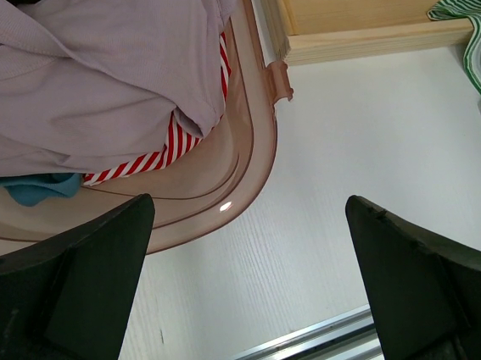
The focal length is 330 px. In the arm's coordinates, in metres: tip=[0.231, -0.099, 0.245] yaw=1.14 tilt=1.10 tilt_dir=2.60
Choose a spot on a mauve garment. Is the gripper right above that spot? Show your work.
Mauve garment: at (90, 67)
Spot straight below the gripper: (217, 216)
Error right in the image ~ -0.109 m
Error up in the image ~ 0.114 m
Image right, in the arm's axes = (cos(yaw), sin(yaw)) = (cos(1.14), sin(1.14)) = (0.418, 0.909)
Image up, in the arm's axes = (-sin(yaw), cos(yaw)) = (-0.909, 0.418)
Move = error right * image right + error up * image up = -0.109 * (0.418, 0.909) + 0.114 * (-0.909, 0.418) = (-0.149, -0.051) m
New position = tip + move = (0.231, -0.099) + (-0.149, -0.051) = (0.082, -0.150) m
Length of the move = sqrt((-0.149)**2 + (-0.051)**2) = 0.157 m
Lined up (within 0.02 m)? 0.157 >= 0.02, so no
